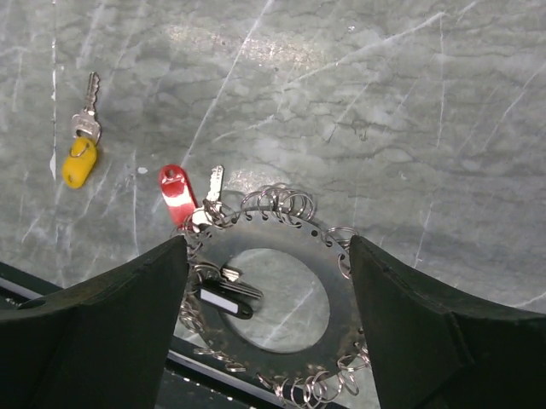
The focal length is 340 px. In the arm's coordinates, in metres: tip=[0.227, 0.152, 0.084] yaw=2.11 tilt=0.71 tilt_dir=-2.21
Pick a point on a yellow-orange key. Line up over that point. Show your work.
Yellow-orange key: at (80, 161)
Where the gripper would land: (308, 206)
Gap right in the image: about -0.176 m
Gap up in the image: about 0.025 m
Image right, in the arm's axes = (cos(yaw), sin(yaw)) = (cos(2.11), sin(2.11)) = (-0.513, 0.858)
Image up, in the arm's axes = (-sin(yaw), cos(yaw)) = (-0.858, -0.513)
Move = gap right * image right + gap up * image up = -0.176 * (-0.513, 0.858) + 0.025 * (-0.858, -0.513) = (0.069, -0.164) m
New position = tip + move = (0.227, 0.152) + (0.069, -0.164) = (0.296, -0.012) m
Length of the move = sqrt(0.069^2 + (-0.164)^2) = 0.178 m
Lined up before moving (within 0.02 m)? 0.178 >= 0.02, so no
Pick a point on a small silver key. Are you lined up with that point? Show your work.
Small silver key: at (86, 127)
Where the gripper would land: (308, 206)
Gap right in the image: about -0.172 m
Gap up in the image: about 0.050 m
Image right, in the arm's axes = (cos(yaw), sin(yaw)) = (cos(2.11), sin(2.11)) = (-0.513, 0.858)
Image up, in the arm's axes = (-sin(yaw), cos(yaw)) = (-0.858, -0.513)
Move = gap right * image right + gap up * image up = -0.172 * (-0.513, 0.858) + 0.050 * (-0.858, -0.513) = (0.045, -0.173) m
New position = tip + move = (0.227, 0.152) + (0.045, -0.173) = (0.272, -0.021) m
Length of the move = sqrt(0.045^2 + (-0.173)^2) = 0.179 m
Lined up (within 0.02 m)? 0.179 >= 0.02, so no
